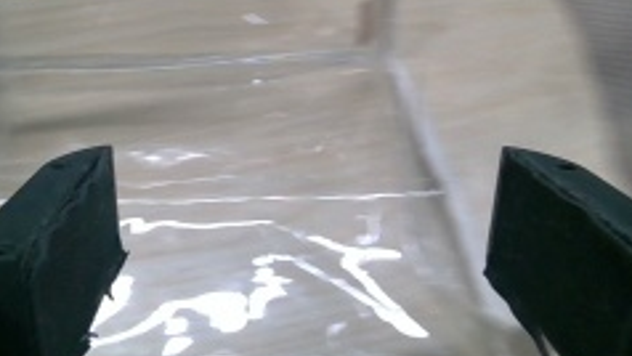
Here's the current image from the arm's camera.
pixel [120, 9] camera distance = 34.3 cm
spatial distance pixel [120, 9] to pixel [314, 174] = 16.7 cm
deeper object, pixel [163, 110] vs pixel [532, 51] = pixel [532, 51]
